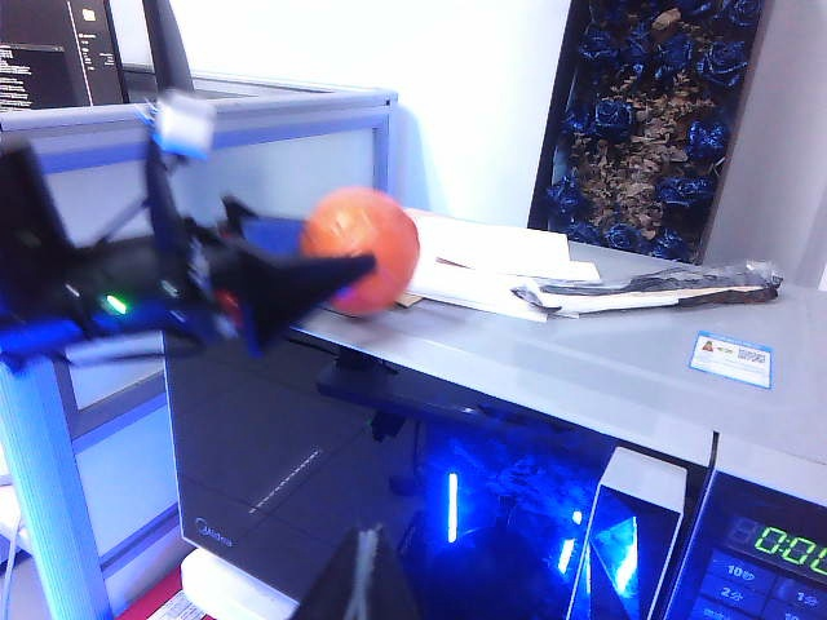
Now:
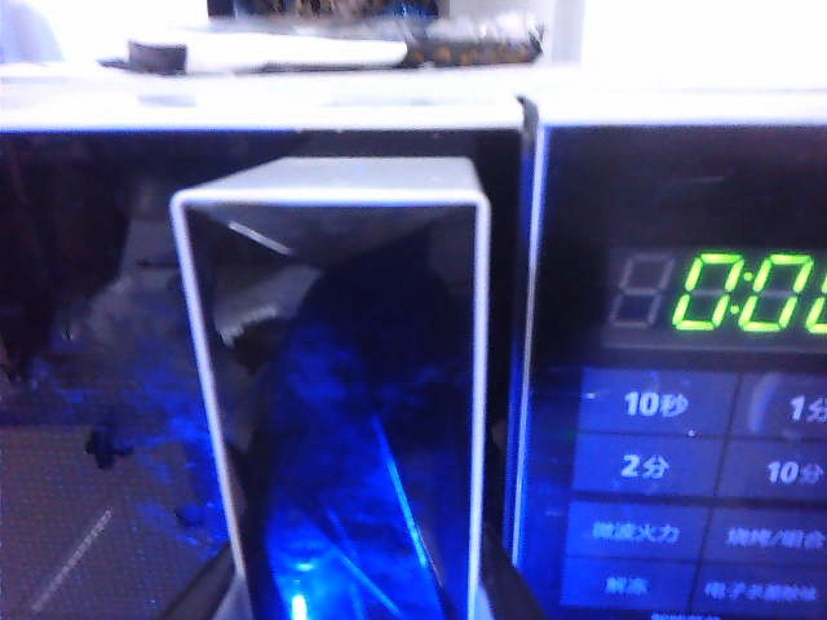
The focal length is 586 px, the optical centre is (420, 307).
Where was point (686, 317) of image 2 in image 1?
[760, 545]
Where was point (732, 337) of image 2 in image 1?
[777, 560]
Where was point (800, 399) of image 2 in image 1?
[802, 593]
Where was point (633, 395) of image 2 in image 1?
[732, 566]
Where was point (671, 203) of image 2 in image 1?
[761, 507]
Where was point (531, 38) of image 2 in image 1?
[770, 287]
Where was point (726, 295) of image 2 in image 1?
[778, 544]
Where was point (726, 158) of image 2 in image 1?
[784, 501]
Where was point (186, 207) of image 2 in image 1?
[600, 481]
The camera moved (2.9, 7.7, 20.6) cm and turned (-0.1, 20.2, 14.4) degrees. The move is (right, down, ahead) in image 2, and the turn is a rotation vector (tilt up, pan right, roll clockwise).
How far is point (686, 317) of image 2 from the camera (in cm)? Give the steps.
Same point in image 1: (760, 545)
Lens distortion: small
Without the rotation = (760, 545) rotated by (0.1, -20.2, -14.4) degrees = (564, 456)
Shift in y = 456 - 317 = 139 px
Pixels from centre = 456 - 307 = 149 px
Depth = (focal length × move down - pixels from centre × move ahead) / shift = (586 × 7.7 - 149 × 20.6) / 139 = (4512.2 - 3069.4) / 139 = 1442.8 / 139 = 10.4 cm
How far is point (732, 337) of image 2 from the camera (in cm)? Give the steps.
Same point in image 1: (777, 560)
Lens distortion: small
Without the rotation = (777, 560) rotated by (0.1, -20.2, -14.4) degrees = (579, 464)
Shift in x = 579 - 732 = -153 px
Pixels from centre = 579 - 420 = 159 px
Depth = (focal length × move right - pixels from centre × move ahead) / shift = (586 × 2.9 - 159 × 20.6) / (-153) = (1699.4 - 3275.4) / (-153) = -1576 / (-153) = 10.3 cm
